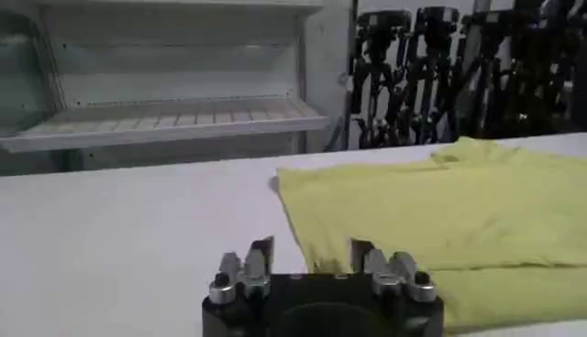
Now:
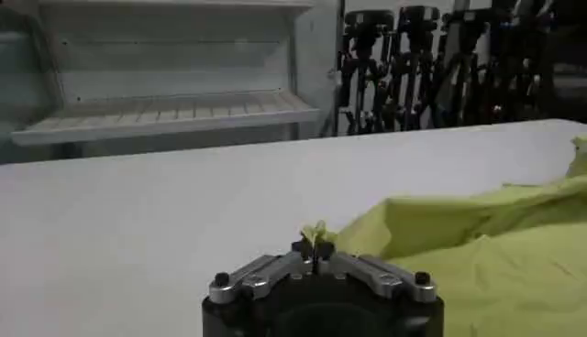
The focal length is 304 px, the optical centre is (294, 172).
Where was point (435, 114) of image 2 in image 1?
[453, 123]
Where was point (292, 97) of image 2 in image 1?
[300, 103]
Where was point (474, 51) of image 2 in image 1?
[496, 56]
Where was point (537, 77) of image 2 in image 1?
[567, 83]
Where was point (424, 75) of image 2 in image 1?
[441, 81]
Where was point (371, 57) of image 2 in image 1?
[386, 61]
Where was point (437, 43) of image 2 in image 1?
[456, 47]
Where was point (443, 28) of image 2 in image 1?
[462, 31]
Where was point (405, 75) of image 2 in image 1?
[422, 81]
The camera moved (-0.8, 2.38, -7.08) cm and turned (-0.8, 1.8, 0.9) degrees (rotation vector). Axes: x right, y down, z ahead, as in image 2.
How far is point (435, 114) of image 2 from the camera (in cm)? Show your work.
In image 1: (453, 123)
Lens distortion: small
With the camera's turn undone = (453, 123) rotated by (0.8, -1.8, -0.9) degrees = (441, 117)
Shift in x = 441 − 435 = 6 px, too small to triangulate
Depth ≈ 148.2 cm
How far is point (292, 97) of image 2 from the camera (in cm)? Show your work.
In image 1: (300, 103)
Lens distortion: small
With the camera's turn undone = (300, 103) rotated by (0.8, -1.8, -0.9) degrees = (289, 99)
Shift in x = 289 − 292 = -3 px, too small to triangulate
Depth ≈ 124.7 cm
